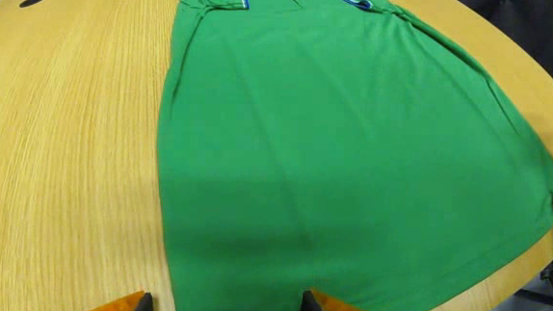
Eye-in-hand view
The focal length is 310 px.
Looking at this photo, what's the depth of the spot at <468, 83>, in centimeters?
About 29 centimeters.

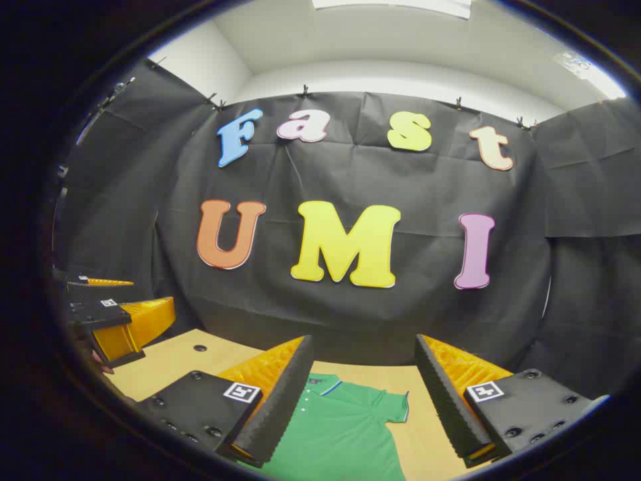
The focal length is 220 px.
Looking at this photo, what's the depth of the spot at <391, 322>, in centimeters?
About 63 centimeters.

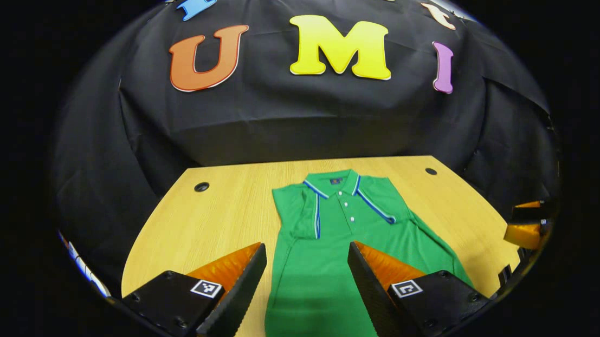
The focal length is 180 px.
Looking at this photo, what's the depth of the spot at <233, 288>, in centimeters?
About 7 centimeters.

